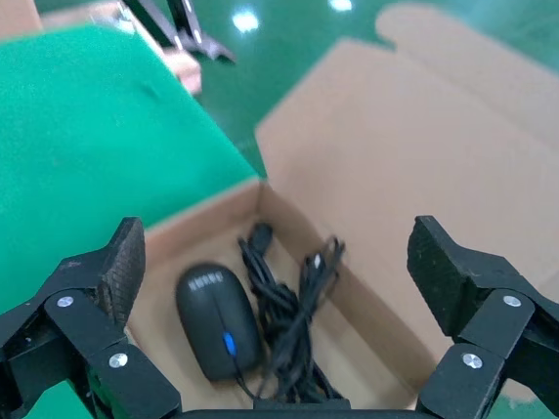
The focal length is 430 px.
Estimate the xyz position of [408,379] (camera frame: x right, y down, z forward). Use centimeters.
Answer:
(11.1, 14.8, 37.8)

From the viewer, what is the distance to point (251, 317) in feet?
1.18

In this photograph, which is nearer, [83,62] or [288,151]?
[288,151]

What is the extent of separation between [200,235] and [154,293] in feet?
0.23

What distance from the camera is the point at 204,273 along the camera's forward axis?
1.193 ft

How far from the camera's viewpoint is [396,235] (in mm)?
342

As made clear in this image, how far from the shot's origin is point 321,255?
378 millimetres

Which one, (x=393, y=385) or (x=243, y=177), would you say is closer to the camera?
(x=393, y=385)

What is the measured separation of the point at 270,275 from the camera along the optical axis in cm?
39.2

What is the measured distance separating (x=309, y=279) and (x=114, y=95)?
0.37 m

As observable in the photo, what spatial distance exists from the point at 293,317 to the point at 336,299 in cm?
6.5

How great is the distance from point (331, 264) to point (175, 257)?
0.15 meters

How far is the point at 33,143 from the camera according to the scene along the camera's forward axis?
18.62 inches

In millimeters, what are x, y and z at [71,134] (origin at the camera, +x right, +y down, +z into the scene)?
(-248, -90, 493)

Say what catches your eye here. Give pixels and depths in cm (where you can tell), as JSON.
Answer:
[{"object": "box", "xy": [364, 138]}, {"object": "data cable", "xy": [289, 299]}, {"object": "mouse", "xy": [216, 317], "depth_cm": 34.5}]

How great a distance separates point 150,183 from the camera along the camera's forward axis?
46.8 centimetres

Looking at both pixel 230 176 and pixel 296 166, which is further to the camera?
pixel 230 176

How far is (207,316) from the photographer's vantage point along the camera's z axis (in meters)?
0.34
